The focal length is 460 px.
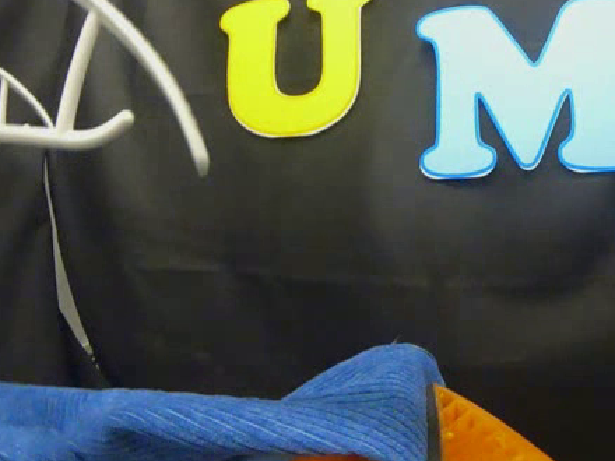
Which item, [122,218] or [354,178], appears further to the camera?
[122,218]

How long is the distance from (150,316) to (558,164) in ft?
2.775

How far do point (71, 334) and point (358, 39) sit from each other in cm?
102.5

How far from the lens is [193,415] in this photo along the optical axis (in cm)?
12.0

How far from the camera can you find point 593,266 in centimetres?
55.7

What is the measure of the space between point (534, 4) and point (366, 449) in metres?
0.745

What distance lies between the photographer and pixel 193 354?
865 mm

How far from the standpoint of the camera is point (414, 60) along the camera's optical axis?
0.664m

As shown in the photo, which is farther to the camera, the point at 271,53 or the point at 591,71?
the point at 271,53

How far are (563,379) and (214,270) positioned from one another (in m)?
0.650

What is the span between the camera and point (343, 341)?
0.734m

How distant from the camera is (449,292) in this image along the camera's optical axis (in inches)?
25.78

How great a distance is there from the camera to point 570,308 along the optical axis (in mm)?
575

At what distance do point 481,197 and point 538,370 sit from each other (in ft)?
1.079

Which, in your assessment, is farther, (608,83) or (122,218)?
(122,218)

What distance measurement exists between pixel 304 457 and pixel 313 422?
1.2 centimetres

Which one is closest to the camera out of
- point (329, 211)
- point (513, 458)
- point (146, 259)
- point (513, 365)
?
point (513, 458)

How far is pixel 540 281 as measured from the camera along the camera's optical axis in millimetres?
593

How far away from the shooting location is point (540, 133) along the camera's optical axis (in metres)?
0.577

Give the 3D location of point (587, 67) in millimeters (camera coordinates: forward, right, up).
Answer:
(527, 410, 275)

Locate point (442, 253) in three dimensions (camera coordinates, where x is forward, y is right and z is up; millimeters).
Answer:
(657, 204, -42)

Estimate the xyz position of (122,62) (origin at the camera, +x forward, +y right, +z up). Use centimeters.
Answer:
(94.3, -47.1, 43.1)

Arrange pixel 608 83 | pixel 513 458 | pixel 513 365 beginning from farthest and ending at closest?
pixel 513 365 > pixel 608 83 > pixel 513 458
